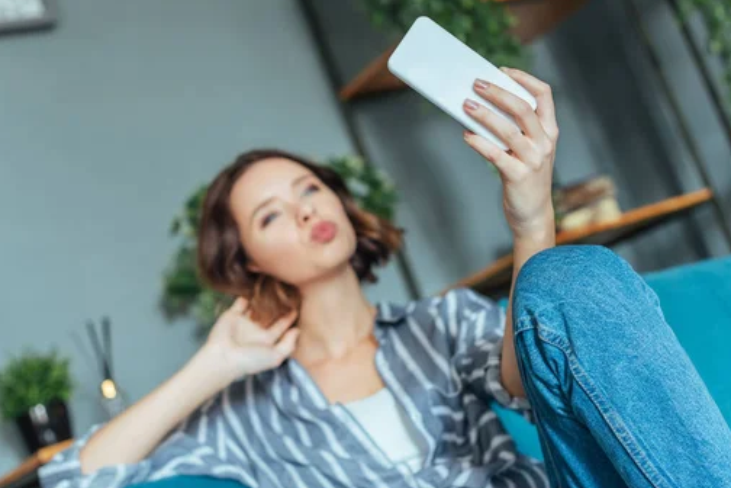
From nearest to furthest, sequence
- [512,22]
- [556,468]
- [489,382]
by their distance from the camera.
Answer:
1. [556,468]
2. [489,382]
3. [512,22]

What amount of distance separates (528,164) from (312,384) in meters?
0.58

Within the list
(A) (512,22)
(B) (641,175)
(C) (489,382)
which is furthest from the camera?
(B) (641,175)

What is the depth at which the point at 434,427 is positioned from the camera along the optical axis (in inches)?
57.8

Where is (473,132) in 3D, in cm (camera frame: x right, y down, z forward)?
(12, -12, 115)

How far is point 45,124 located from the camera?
8.82 feet

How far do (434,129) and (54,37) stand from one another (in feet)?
3.57

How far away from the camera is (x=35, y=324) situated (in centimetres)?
254

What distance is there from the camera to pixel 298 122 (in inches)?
117

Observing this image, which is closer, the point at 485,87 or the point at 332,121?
the point at 485,87

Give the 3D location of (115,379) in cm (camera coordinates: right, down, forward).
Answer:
(-61, 33, 259)

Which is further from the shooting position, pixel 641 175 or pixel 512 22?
pixel 641 175

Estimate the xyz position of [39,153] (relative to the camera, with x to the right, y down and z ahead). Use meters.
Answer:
(-0.82, -0.23, 2.66)

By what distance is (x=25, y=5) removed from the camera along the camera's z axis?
274 cm

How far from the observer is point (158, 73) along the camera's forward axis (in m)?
2.86

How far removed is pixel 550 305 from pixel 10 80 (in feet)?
6.84

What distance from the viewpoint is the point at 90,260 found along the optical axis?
2.63 meters

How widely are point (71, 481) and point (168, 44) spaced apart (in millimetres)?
1683

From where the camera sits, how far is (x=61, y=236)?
8.62 ft

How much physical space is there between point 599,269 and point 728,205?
1.87 metres

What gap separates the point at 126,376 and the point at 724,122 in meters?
1.58

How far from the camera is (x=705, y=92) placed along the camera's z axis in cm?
272

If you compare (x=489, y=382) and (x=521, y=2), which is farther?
(x=521, y=2)
